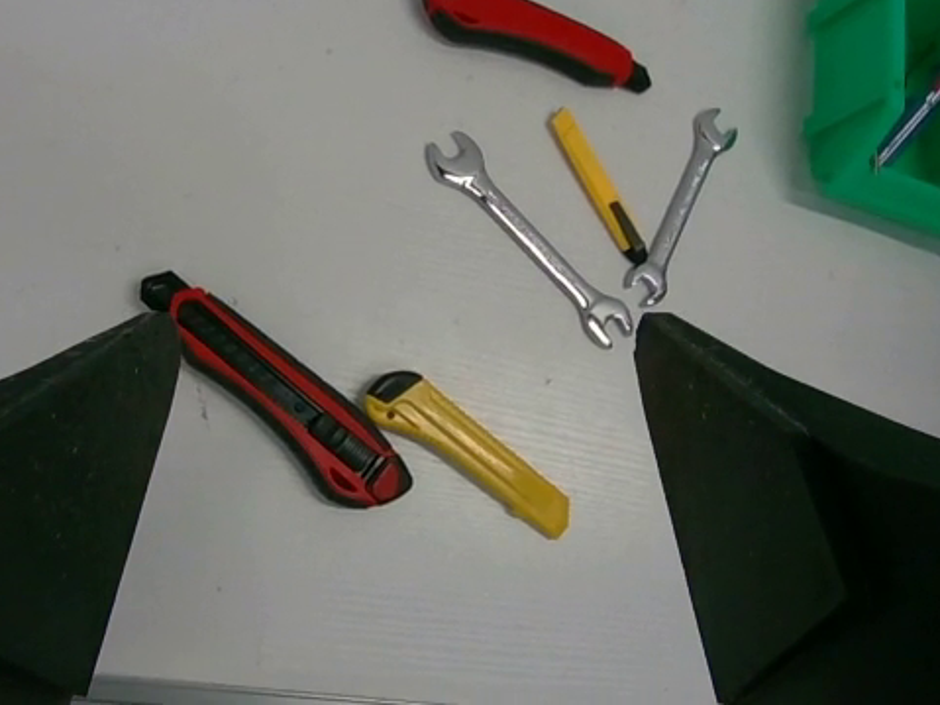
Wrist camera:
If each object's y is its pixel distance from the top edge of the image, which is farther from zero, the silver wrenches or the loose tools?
the loose tools
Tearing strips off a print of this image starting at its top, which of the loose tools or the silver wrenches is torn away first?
the silver wrenches
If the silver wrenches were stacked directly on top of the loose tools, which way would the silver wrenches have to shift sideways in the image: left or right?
left
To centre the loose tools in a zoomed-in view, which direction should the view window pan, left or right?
left
